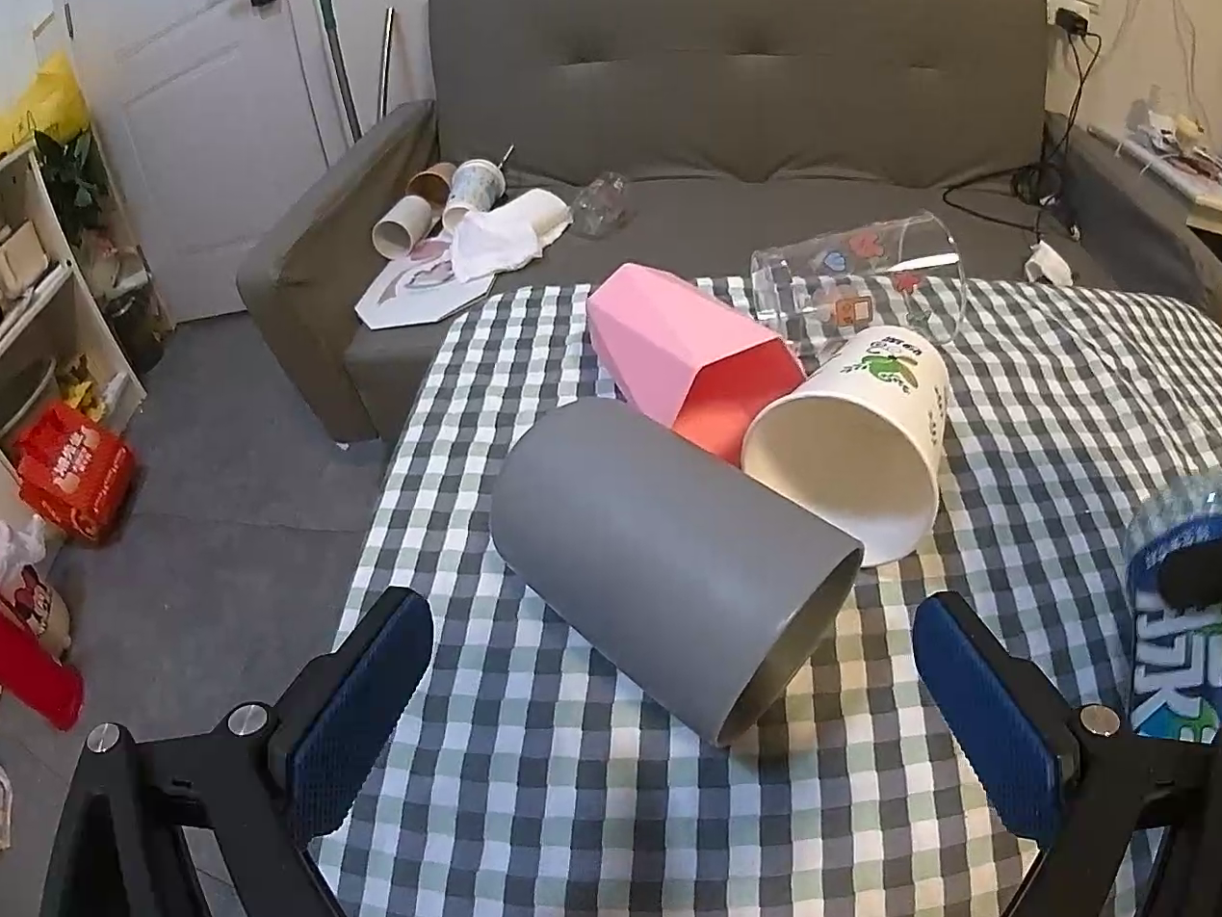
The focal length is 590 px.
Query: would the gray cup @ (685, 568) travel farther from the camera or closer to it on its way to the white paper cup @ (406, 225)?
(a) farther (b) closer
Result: a
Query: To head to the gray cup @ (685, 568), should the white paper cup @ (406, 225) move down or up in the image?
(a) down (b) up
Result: a
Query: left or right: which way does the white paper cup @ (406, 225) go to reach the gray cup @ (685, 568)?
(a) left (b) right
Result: b
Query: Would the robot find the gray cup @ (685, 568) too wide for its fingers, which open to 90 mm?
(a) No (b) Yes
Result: a
